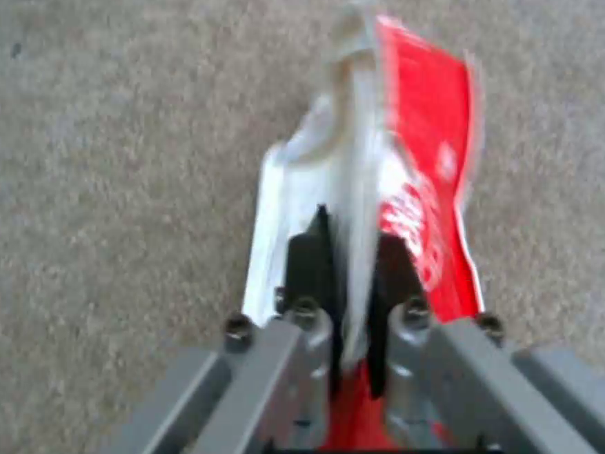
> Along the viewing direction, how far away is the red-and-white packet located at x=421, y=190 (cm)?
15.8 cm from the camera.
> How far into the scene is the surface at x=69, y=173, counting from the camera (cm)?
I'd say 13.5 cm.
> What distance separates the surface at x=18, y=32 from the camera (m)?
About 0.153 m from the camera.
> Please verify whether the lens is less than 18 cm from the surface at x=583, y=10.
no
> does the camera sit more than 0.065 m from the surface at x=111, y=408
yes
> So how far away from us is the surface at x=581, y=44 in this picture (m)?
Somewhere near 0.241 m.
